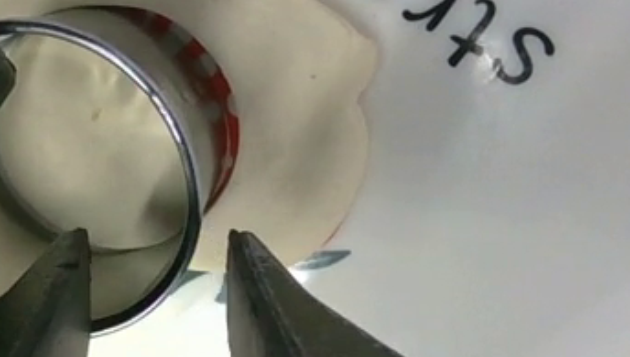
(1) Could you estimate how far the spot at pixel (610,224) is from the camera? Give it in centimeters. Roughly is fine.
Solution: 17 cm
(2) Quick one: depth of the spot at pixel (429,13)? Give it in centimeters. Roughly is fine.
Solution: 16 cm
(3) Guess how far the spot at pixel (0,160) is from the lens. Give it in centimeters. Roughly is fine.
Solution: 17 cm
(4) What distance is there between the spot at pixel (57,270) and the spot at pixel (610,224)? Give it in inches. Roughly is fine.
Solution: 4 in
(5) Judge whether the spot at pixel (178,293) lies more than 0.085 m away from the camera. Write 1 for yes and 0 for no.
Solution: 1
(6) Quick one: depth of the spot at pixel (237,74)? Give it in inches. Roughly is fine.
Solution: 6 in
